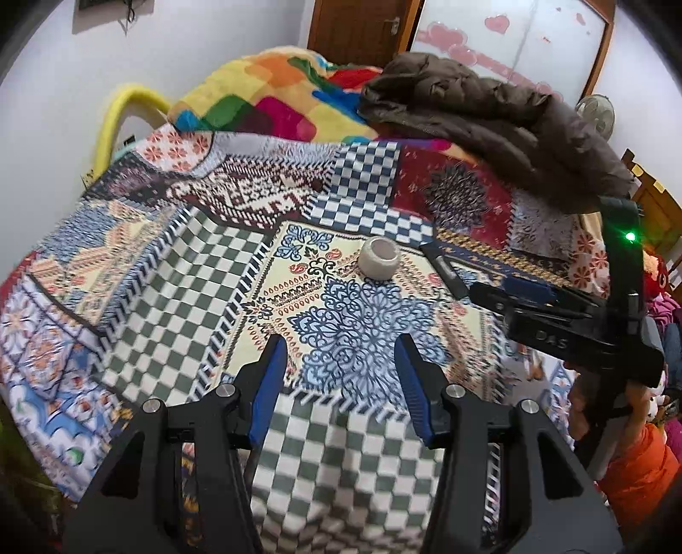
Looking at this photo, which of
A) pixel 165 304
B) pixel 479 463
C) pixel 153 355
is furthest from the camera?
pixel 165 304

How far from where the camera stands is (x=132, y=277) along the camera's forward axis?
182 millimetres

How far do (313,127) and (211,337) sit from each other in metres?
0.418

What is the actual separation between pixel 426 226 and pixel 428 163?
12.1 cm

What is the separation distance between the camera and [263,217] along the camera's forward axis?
0.284 meters

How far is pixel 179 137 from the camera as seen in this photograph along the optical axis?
0.429 m

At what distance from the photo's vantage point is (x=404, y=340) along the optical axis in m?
0.105

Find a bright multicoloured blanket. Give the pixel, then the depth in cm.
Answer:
(264, 98), 42.2 cm

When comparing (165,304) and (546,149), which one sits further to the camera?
(546,149)

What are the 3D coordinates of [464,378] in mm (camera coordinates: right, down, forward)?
(107, 90, 198)

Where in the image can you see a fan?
(595, 113)

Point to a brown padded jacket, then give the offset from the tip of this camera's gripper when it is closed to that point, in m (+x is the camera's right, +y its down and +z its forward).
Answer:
(490, 123), offset (0.248, -0.285, 0.198)

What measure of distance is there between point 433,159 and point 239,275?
12.45 inches

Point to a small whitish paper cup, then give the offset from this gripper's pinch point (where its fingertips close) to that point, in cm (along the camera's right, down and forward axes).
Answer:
(378,258), offset (3.3, -5.0, 10.1)

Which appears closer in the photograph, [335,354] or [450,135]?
[335,354]

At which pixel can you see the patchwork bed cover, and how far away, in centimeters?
(179, 272), 22.1 centimeters

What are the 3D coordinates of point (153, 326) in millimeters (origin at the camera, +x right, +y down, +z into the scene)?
(-165, 45, 183)

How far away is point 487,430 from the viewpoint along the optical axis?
0.054m

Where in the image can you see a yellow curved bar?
(115, 115)

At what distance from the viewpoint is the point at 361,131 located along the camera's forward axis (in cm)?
45.0

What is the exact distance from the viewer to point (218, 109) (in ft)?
1.366

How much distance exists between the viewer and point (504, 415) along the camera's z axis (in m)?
0.061

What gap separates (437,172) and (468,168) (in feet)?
0.187
